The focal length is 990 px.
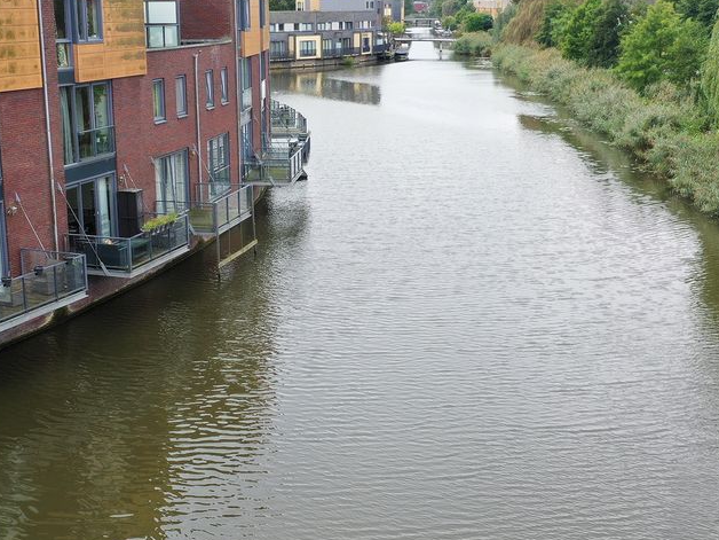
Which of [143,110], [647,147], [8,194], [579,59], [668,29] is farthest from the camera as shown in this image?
[579,59]

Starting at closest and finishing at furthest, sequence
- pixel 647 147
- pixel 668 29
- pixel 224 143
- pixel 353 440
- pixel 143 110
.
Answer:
pixel 353 440 → pixel 143 110 → pixel 224 143 → pixel 647 147 → pixel 668 29

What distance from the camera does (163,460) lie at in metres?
15.4

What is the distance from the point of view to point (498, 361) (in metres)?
19.5

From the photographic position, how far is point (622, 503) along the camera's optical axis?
14.1 metres

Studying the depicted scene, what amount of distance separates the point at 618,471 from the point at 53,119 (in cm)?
1289

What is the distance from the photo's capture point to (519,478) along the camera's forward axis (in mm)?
14881

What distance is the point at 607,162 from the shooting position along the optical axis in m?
42.6

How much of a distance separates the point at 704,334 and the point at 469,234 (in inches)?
381

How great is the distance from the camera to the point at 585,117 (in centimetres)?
5442

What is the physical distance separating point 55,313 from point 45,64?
515 centimetres

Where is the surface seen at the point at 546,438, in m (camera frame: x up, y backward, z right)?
(-2.73, -16.18, 3.03)

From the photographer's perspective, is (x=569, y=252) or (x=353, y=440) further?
(x=569, y=252)

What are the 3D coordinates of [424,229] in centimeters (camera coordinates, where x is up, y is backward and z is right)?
(122, -3015, 196)

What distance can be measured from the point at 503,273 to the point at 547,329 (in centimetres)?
439

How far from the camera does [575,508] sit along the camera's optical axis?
1404cm

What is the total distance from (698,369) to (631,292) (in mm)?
4931

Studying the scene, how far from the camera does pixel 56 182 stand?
20426mm

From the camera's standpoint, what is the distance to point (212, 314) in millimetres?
22145

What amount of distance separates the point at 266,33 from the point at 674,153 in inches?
631

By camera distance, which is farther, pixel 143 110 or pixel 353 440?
pixel 143 110

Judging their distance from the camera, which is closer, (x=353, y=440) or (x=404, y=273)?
(x=353, y=440)

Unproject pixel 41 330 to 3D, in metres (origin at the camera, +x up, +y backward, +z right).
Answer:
(-1.26, -20.32, -6.57)
